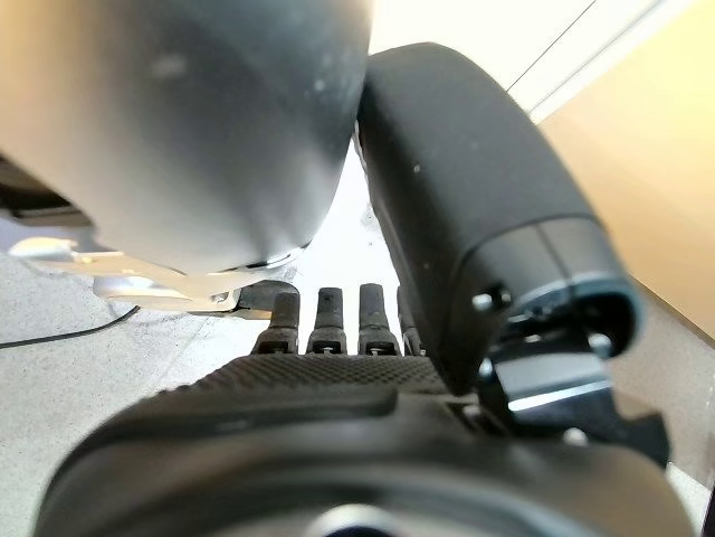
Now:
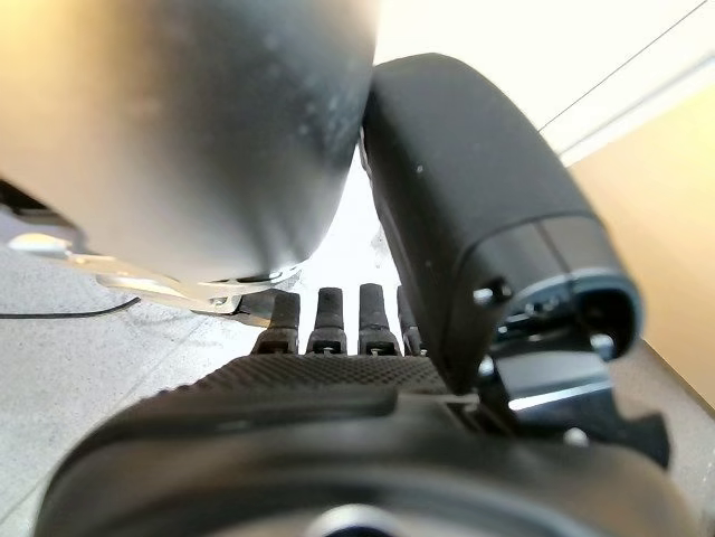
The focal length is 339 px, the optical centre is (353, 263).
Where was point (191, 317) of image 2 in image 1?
[192, 319]
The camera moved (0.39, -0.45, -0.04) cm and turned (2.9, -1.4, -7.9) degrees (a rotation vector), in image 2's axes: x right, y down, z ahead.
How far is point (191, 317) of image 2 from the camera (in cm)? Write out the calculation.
In image 1: (192, 319)
Lens distortion: small
With the camera's turn undone = (192, 319) rotated by (-2.9, 1.4, 7.9) degrees = (193, 314)
Disparity in y = 314 - 317 = -3 px, too small to triangulate
Depth ~ 60.8 cm
